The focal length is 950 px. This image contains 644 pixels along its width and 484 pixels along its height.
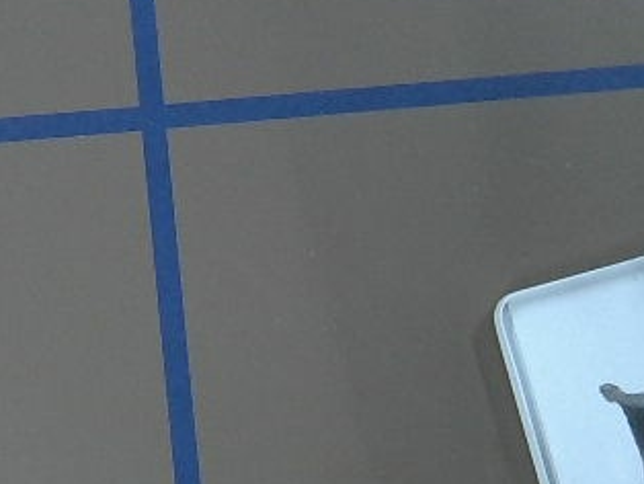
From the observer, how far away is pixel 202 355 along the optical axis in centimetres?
37.2

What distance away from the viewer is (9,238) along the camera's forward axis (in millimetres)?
366

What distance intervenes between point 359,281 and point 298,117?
71mm

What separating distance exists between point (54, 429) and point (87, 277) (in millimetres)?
61

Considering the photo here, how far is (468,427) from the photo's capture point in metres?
0.38

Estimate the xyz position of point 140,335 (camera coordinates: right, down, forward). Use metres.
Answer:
(-0.071, 0.037, 0.369)

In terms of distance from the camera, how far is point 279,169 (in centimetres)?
38.6

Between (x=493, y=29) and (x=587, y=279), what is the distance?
0.358 feet

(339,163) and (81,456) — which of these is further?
(339,163)

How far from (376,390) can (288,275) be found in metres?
0.06

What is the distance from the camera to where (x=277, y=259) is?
15.01 inches

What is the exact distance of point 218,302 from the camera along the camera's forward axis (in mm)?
375

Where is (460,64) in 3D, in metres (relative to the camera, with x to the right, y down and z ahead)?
(0.056, -0.072, 0.403)

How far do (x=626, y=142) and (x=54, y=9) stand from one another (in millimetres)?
239

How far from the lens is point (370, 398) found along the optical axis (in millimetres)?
379

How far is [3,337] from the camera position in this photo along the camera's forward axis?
1.184 ft

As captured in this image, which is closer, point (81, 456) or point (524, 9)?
point (81, 456)

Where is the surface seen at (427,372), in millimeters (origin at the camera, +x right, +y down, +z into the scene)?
(42, 52, 384)

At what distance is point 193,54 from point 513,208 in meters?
0.14

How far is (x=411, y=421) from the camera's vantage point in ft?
1.25

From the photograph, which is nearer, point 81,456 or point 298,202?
point 81,456
